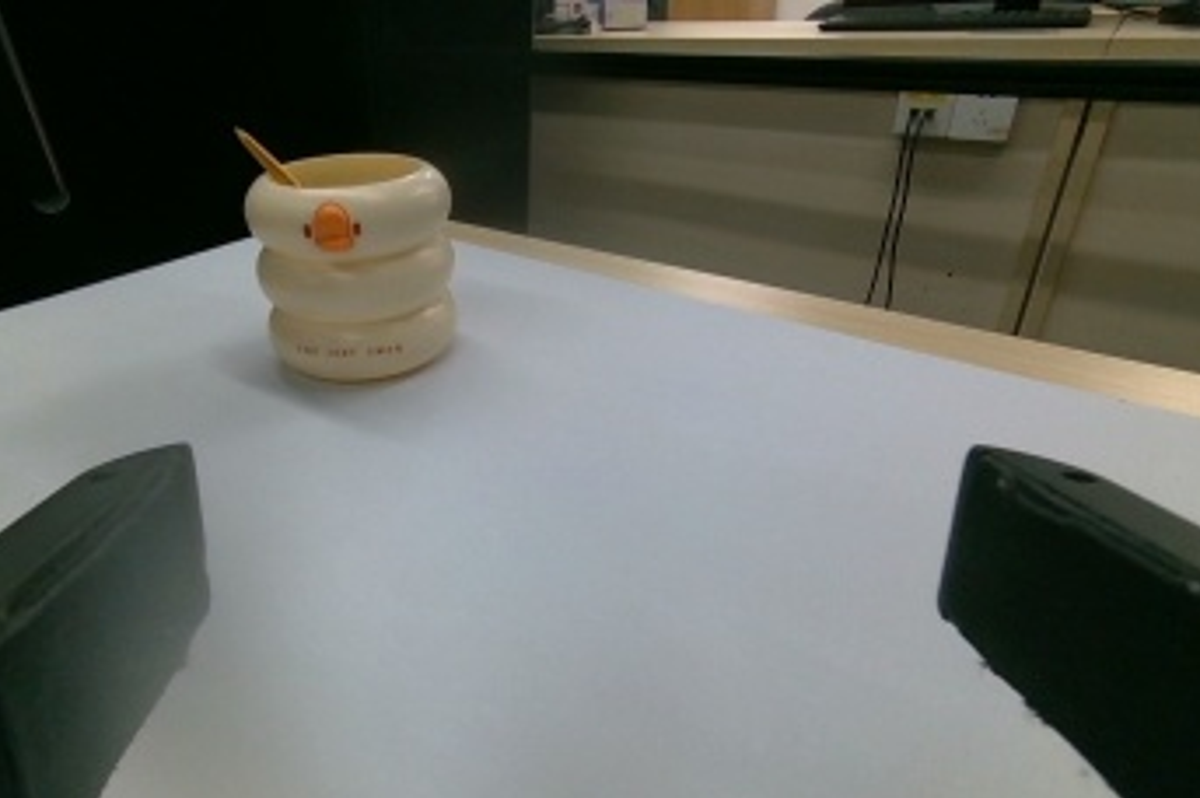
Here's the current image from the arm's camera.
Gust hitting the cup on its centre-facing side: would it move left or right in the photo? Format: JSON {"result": "left"}
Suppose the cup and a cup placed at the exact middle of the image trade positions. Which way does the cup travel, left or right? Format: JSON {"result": "right"}
